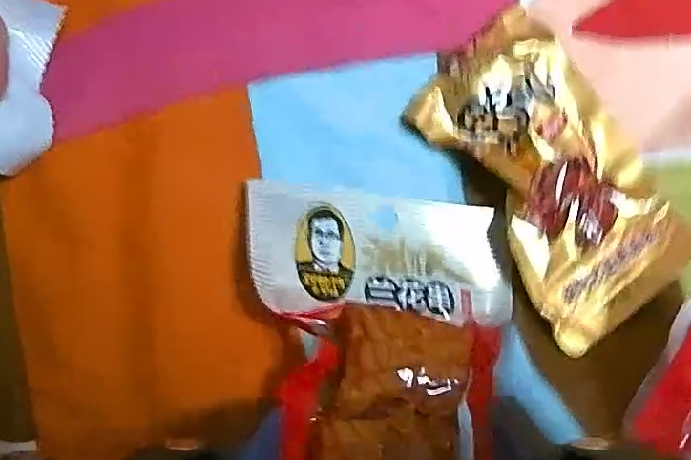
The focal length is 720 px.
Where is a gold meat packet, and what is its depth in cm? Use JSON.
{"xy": [598, 243], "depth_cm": 19.9}
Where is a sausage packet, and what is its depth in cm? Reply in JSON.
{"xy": [5, 132], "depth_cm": 16.4}
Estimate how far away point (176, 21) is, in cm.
19.9
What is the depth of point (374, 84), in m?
0.206
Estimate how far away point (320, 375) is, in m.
0.160
